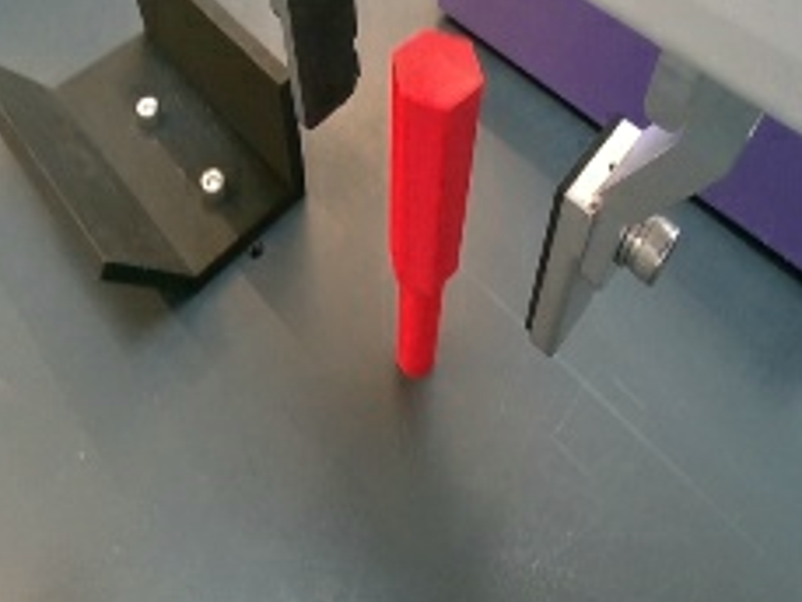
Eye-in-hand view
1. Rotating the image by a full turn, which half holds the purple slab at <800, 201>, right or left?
right
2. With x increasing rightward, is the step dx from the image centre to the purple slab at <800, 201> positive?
yes
